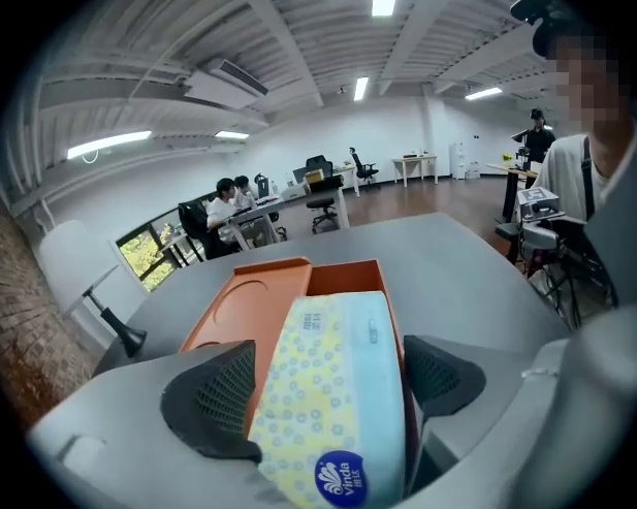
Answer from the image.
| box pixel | 343,280 |
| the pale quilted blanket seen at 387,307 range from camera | no pale quilted blanket visible |
